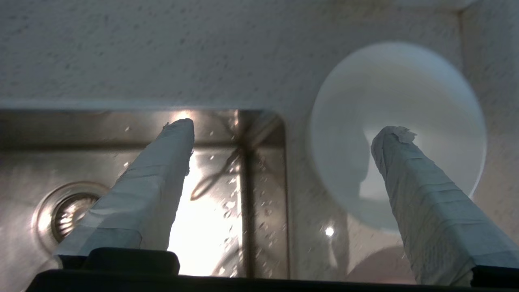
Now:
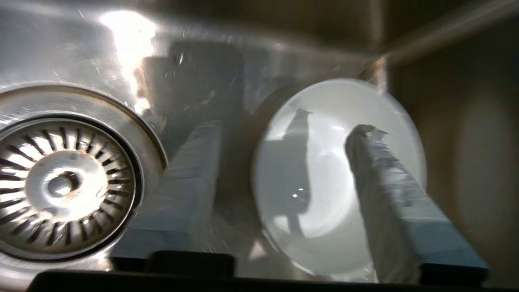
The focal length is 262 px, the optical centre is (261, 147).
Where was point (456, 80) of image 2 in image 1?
[254, 171]
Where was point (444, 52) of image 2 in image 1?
[252, 155]
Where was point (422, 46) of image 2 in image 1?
[248, 149]
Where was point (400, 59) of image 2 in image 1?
[247, 152]
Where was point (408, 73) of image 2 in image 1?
[249, 160]
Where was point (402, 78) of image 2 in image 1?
[249, 162]
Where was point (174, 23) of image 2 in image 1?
[131, 151]
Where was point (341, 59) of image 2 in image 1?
[219, 153]
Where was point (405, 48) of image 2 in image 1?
[245, 148]
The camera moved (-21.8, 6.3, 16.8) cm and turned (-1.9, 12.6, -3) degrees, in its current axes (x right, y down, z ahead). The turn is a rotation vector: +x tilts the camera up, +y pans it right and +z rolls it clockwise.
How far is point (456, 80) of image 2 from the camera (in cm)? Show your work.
Same point in image 1: (254, 171)
Lens distortion: small
With the camera's turn undone = (254, 171) rotated by (1.9, -12.6, 3) degrees = (194, 161)
Shift in x = 194 − 456 = -262 px
Pixels from centre = 194 − 261 = -67 px
Depth = (focal length × move right − pixels from centre × move ahead) / shift = (262 × (-21.8) − (-67) × 16.8) / (-262) = (-5711.6 − (-1125.6)) / (-262) = -4586 / (-262) = 17.5 cm
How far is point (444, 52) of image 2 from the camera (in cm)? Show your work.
Same point in image 1: (252, 155)
Lens distortion: small
With the camera's turn undone = (252, 155) rotated by (1.9, -12.6, 3) degrees = (193, 144)
Shift in x = 193 − 444 = -251 px
Pixels from centre = 193 − 261 = -68 px
Depth = (focal length × move right − pixels from centre × move ahead) / shift = (262 × (-21.8) − (-68) × 16.8) / (-251) = (-5711.6 − (-1142.4)) / (-251) = -4569.2 / (-251) = 18.2 cm
